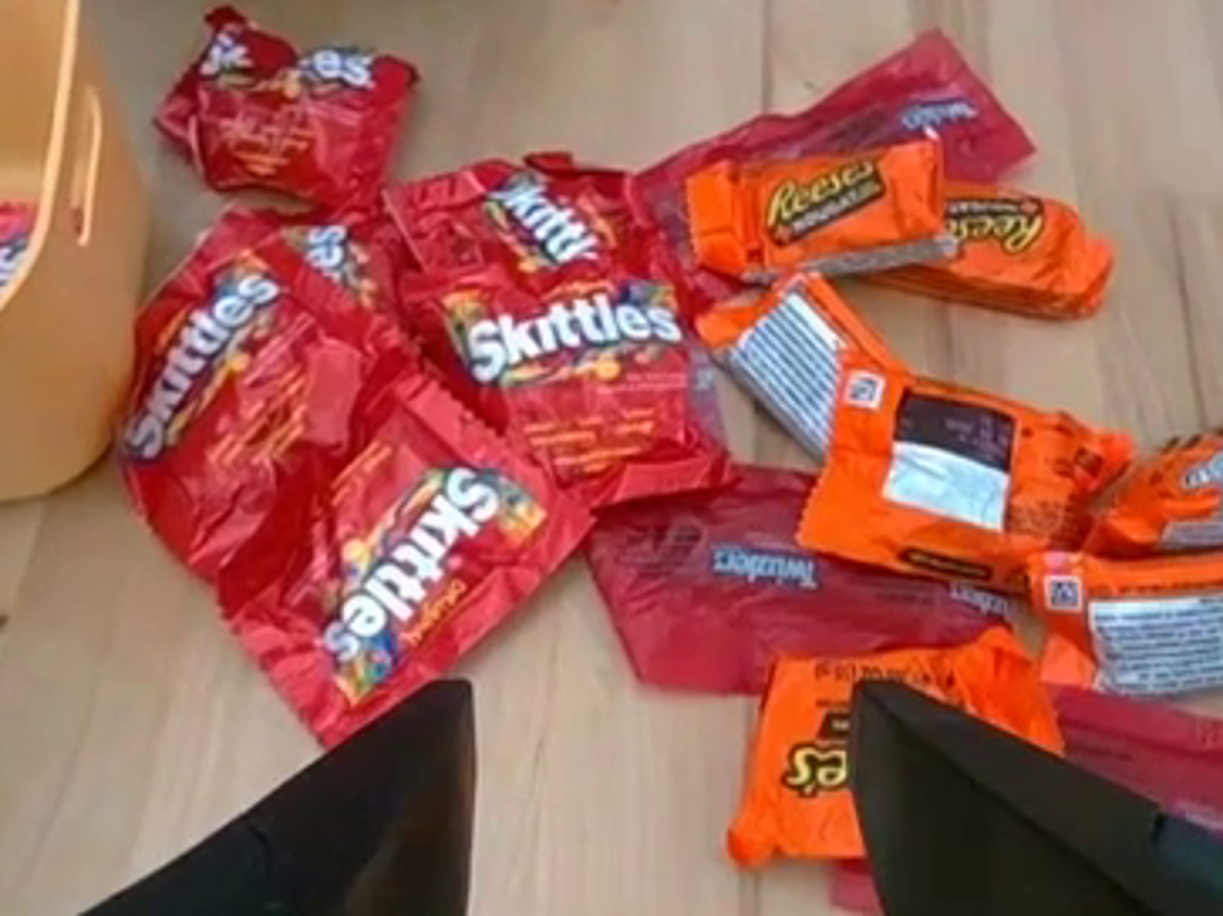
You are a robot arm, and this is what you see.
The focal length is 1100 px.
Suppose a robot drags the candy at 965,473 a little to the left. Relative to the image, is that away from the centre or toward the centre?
toward the centre
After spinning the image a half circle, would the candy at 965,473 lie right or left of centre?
left
